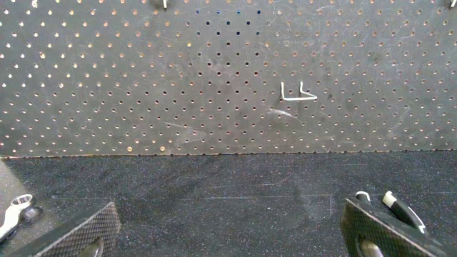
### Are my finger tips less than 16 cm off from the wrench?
No.

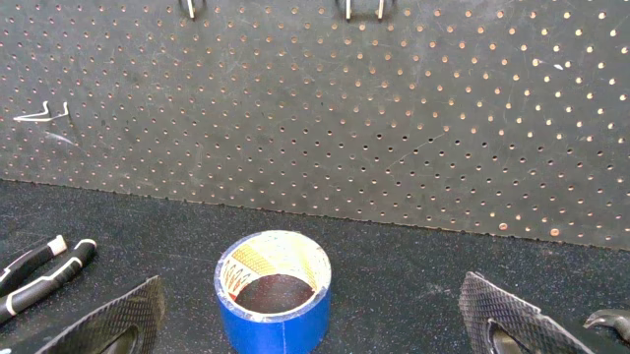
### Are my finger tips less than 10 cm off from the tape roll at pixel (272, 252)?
No.

